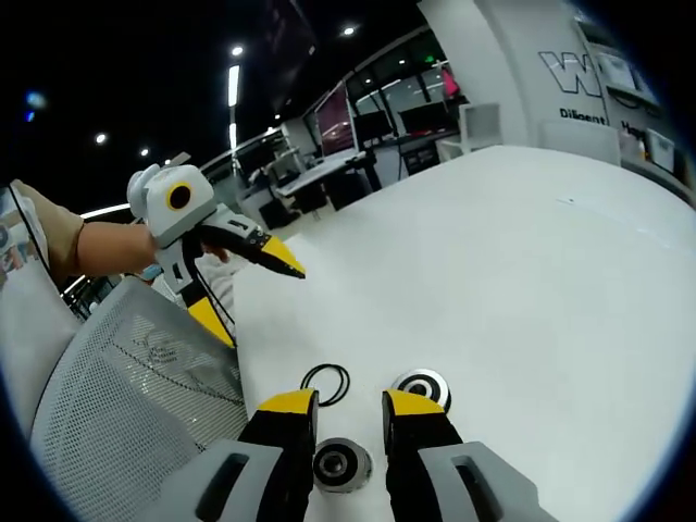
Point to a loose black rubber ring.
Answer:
[324, 383]

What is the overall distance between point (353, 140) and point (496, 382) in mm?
621

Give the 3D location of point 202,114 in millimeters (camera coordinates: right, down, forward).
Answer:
(-2221, -2430, 2274)

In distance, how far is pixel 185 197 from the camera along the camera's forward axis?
0.527 ft

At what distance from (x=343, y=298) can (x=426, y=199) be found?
1.007 feet

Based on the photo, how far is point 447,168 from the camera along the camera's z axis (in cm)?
61.4

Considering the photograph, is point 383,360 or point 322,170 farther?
point 322,170

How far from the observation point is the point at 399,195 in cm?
52.8

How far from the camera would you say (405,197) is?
1.656 feet

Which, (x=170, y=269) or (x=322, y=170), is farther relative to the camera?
(x=322, y=170)

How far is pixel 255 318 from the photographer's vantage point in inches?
12.53

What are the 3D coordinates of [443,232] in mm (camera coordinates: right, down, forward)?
(141, -67, 327)

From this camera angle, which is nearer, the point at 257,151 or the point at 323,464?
the point at 323,464

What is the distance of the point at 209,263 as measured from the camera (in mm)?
845

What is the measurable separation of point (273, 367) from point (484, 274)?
254 millimetres

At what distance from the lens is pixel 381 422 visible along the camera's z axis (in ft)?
0.477

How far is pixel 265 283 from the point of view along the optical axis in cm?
39.6

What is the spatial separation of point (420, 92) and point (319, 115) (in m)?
2.831
